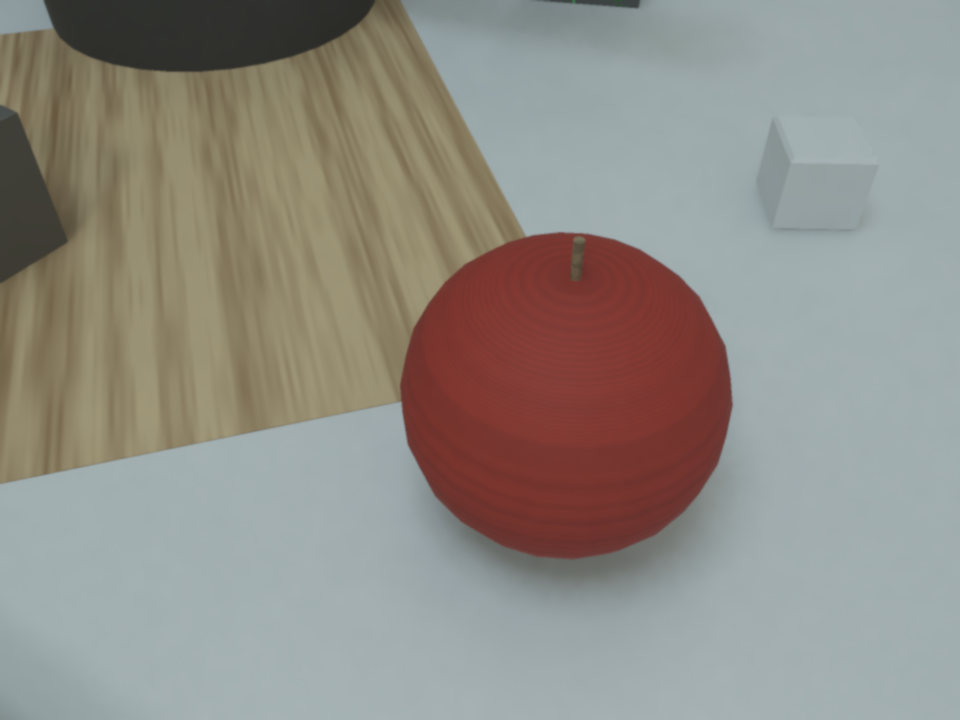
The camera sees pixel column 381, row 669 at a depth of 8.4 in.
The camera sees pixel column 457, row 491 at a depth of 8.0 in.
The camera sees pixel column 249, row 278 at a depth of 12.3 in.
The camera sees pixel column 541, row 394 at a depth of 7.3 in.
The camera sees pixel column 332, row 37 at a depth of 17.3 in.
